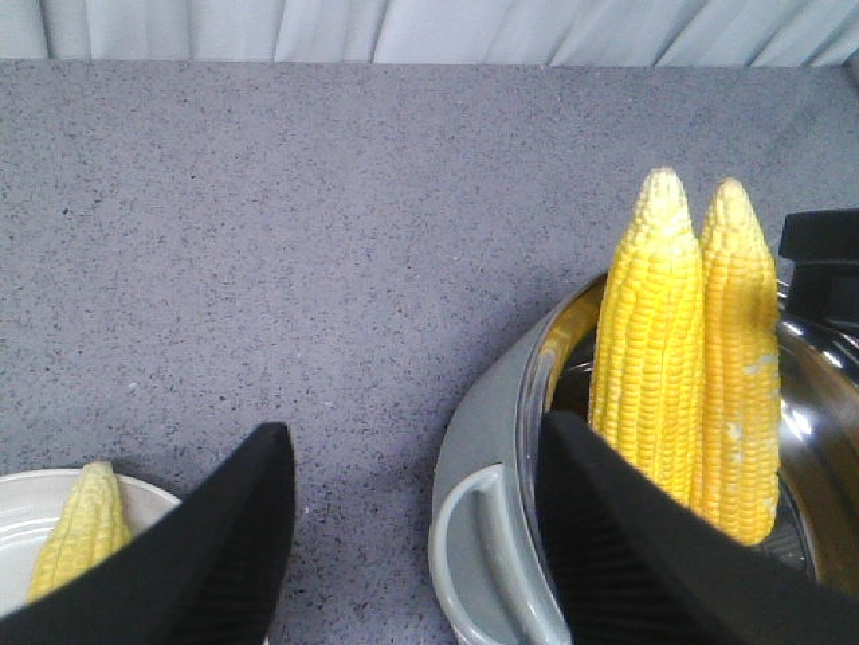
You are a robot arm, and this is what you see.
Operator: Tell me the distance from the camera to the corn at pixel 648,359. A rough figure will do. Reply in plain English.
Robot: Judging by eye, the corn at pixel 648,359 is 295 mm from the camera.
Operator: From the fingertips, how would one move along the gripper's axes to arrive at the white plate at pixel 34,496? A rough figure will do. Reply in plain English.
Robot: The fingertips will meet the white plate at pixel 34,496 after a gripper-frame move of 175 mm left, 131 mm down and 160 mm forward.
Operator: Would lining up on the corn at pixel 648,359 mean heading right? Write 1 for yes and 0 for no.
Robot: 1
